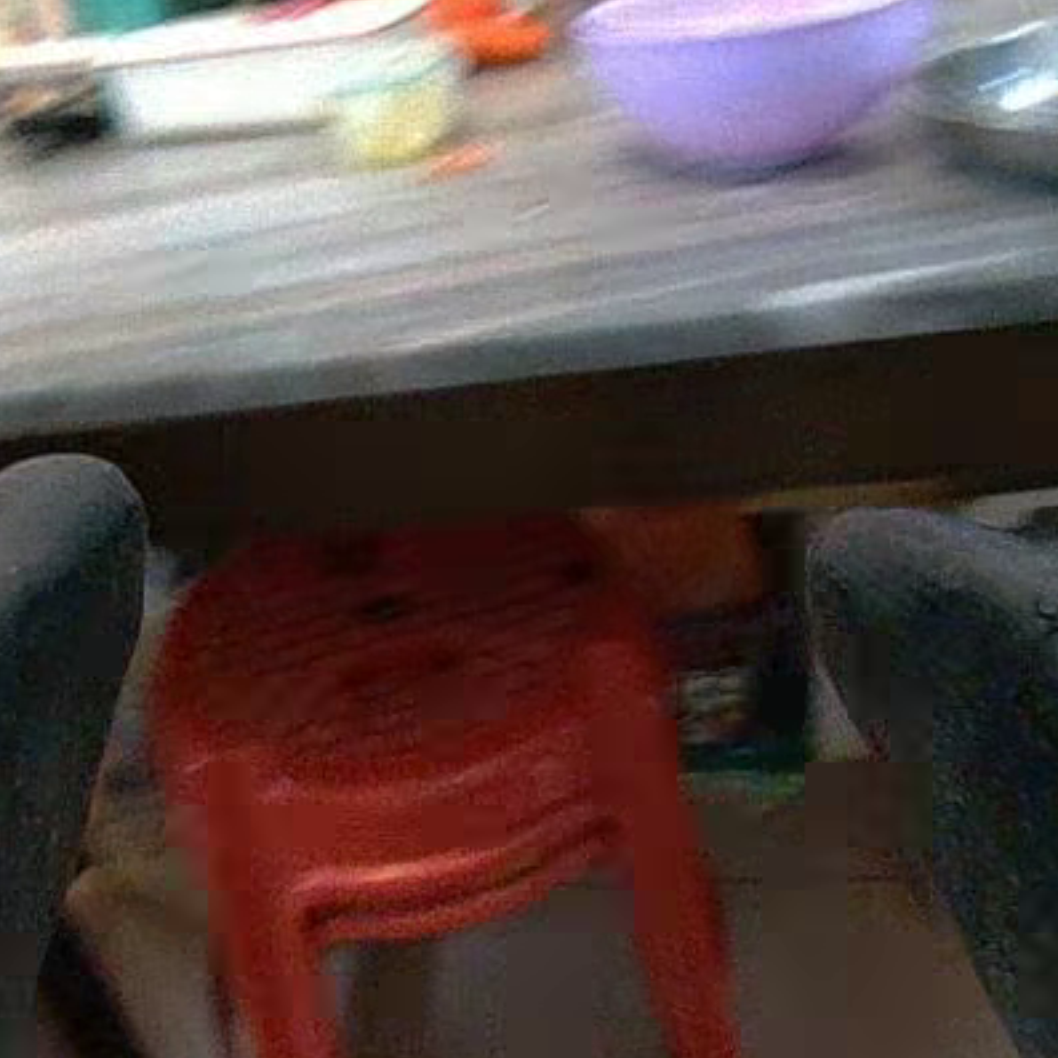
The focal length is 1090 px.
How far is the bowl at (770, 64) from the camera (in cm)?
39.9
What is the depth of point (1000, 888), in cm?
7.5
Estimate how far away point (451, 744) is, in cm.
54.7
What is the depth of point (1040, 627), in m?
0.072
